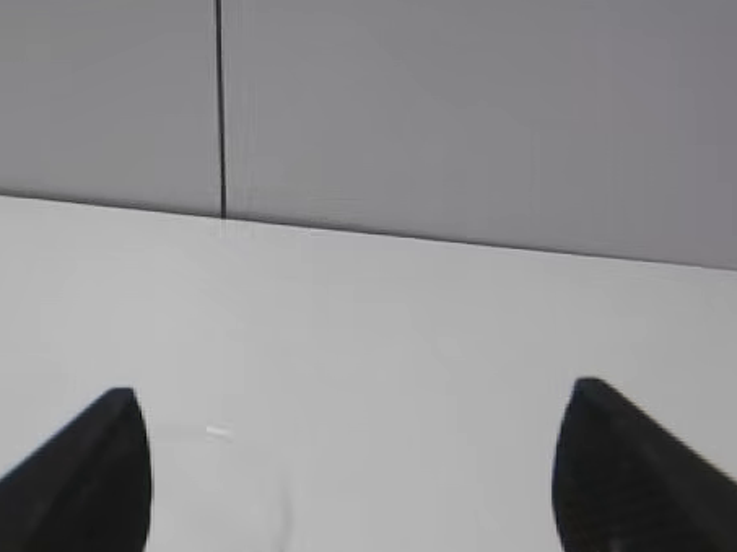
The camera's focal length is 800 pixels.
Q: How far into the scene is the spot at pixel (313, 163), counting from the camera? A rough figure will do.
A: About 0.51 metres.
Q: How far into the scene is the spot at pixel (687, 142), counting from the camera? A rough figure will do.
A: About 0.48 metres.
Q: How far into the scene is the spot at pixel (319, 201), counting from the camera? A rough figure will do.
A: About 0.52 metres.
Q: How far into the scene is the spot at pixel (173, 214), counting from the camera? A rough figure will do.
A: About 0.51 metres.
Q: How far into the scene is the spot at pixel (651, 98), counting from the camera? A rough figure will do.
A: About 0.47 metres.
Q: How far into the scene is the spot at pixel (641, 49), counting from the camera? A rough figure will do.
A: About 0.45 metres.
